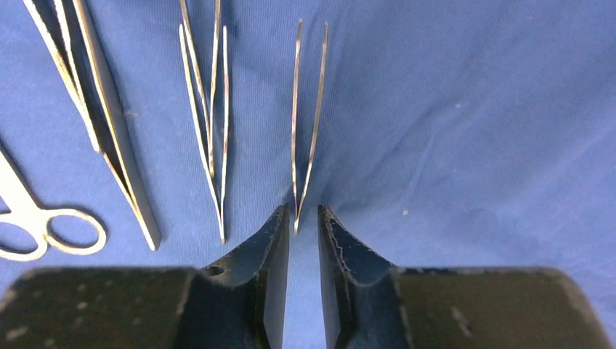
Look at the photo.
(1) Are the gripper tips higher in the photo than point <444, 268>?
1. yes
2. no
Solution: 1. yes
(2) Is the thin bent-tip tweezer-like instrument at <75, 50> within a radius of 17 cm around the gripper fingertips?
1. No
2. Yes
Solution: 2. Yes
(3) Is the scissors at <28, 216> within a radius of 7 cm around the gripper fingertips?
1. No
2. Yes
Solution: 1. No
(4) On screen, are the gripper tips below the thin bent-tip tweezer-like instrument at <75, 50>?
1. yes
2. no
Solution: 1. yes
